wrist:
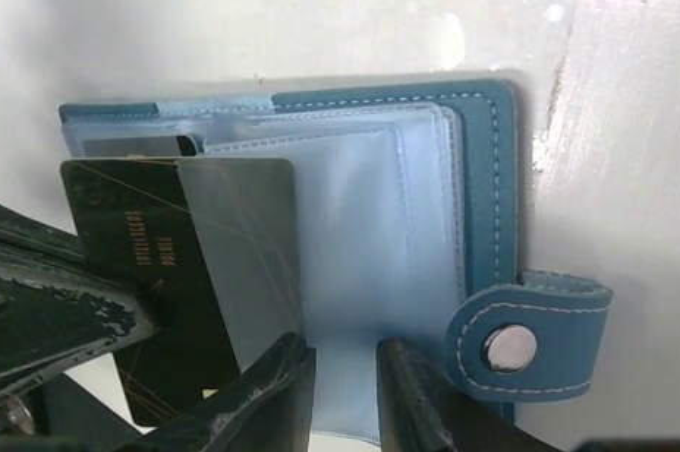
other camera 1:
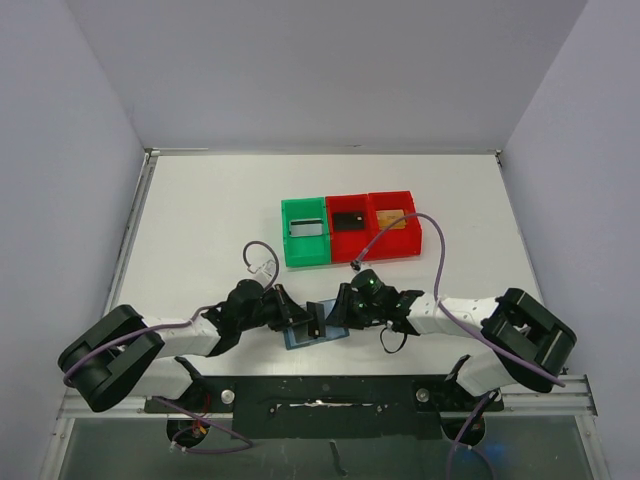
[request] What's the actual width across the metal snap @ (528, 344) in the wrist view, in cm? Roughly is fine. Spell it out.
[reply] One centimetre
